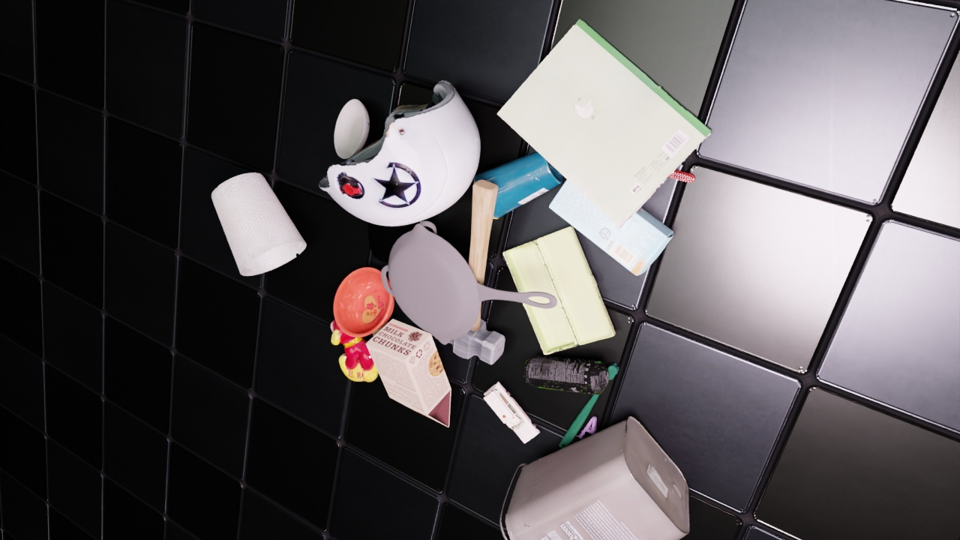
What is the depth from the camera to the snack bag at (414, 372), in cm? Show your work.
Opposite edges: (400, 321), (445, 427)
True size parallel to the image plane ≈ 20.6 cm
Size in the image = √((445 - 400)² + (427 - 321)²) = 115 px
Focal length ≈ 690 px
Distance = focal length × true size / size in the image = 690 × 20.6 / 115 = 123.6 cm
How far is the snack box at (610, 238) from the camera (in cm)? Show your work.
Opposite edges: (562, 184), (658, 257)
True size parallel to the image plane ≈ 17.8 cm
Size in the image = √((658 - 562)² + (257 - 184)²) = 121 px
Distance = focal length × true size / size in the image = 690 × 17.8 / 121 = 101.5 cm
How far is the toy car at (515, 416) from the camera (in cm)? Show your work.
Opposite edges: (489, 388), (532, 439)
True size parallel to the image plane ≈ 11.6 cm
Size in the image = √((532 - 489)² + (439 - 388)²) = 67 px
Distance = focal length × true size / size in the image = 690 × 11.6 / 67 = 119.5 cm
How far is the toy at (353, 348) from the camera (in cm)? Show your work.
Opposite edges: (334, 322), (358, 382)
True size parallel to the image plane ≈ 12.2 cm
Size in the image = √((358 - 334)² + (382 - 322)²) = 65 px
Distance = focal length × true size / size in the image = 690 × 12.2 / 65 = 129.5 cm
